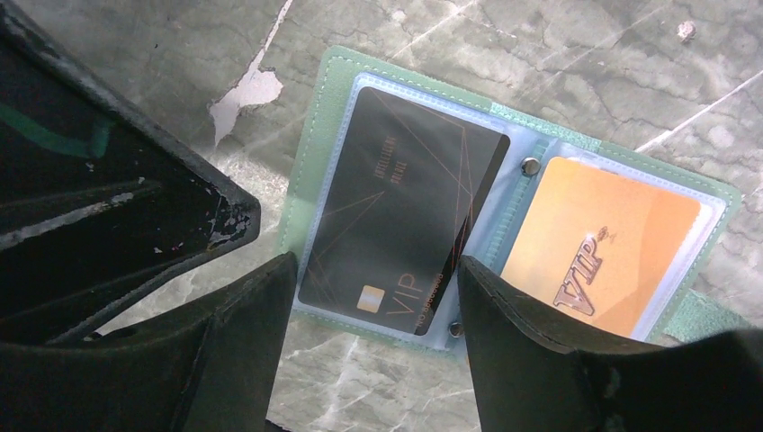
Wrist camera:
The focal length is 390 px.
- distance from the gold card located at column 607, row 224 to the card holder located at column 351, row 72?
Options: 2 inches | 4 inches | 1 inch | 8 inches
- 4 inches
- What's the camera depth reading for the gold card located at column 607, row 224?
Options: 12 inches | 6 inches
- 6 inches
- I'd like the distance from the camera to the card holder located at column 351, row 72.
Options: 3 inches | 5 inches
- 5 inches
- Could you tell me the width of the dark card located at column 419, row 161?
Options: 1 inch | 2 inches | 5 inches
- 2 inches
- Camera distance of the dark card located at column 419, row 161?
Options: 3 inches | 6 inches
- 6 inches
